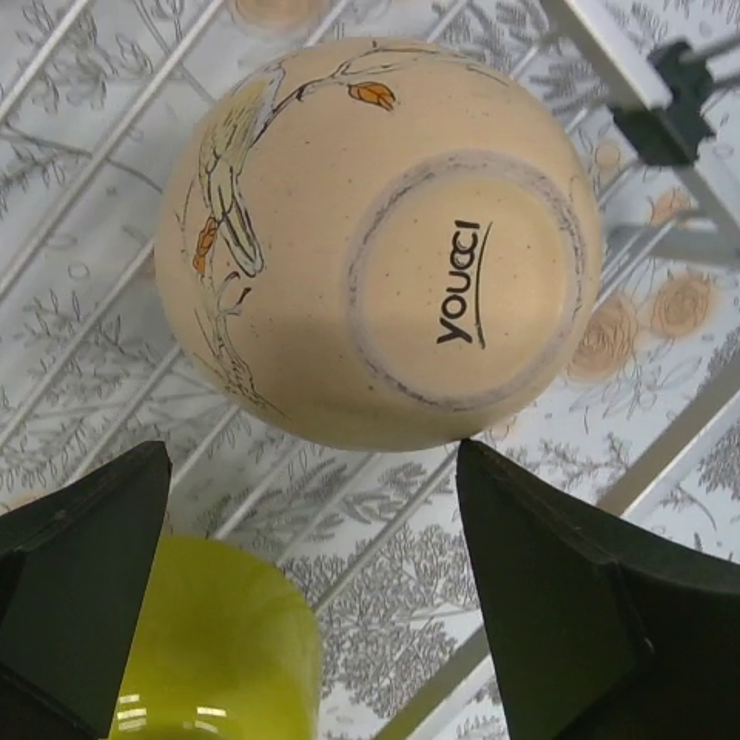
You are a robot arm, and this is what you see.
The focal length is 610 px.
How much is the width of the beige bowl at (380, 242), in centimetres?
roughly 9.9 centimetres
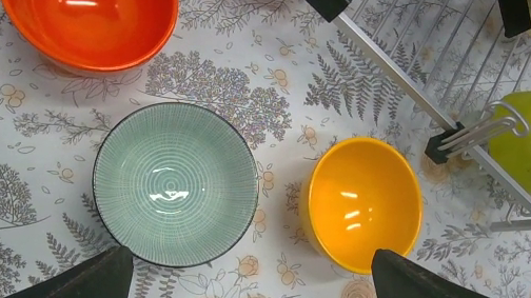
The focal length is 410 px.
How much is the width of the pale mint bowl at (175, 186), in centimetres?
roughly 11.0 centimetres
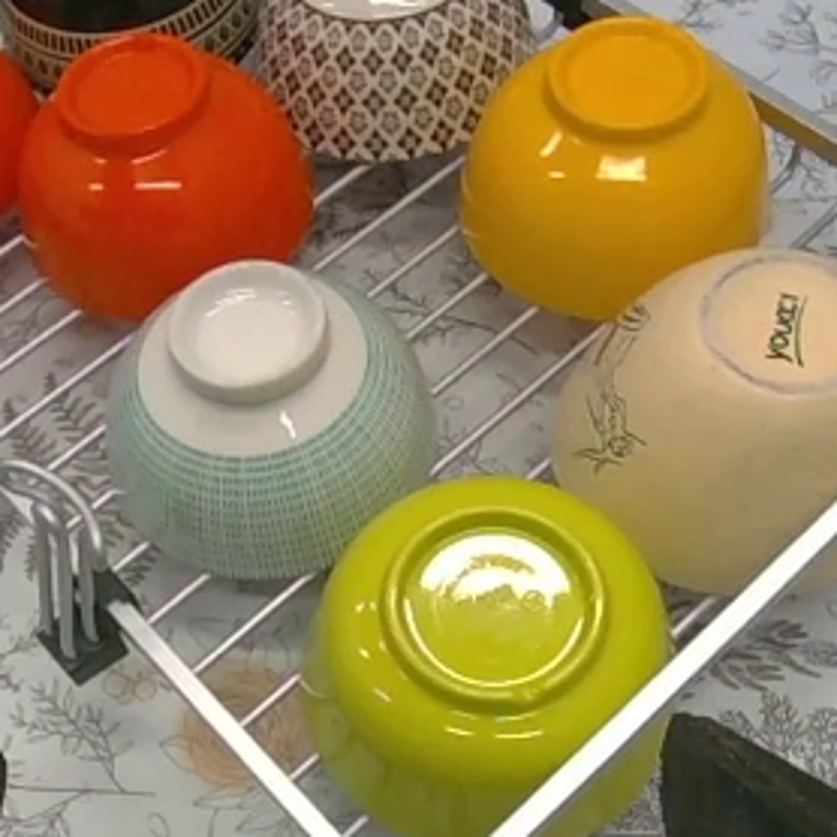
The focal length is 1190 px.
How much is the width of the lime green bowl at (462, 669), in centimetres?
roughly 10.3 centimetres
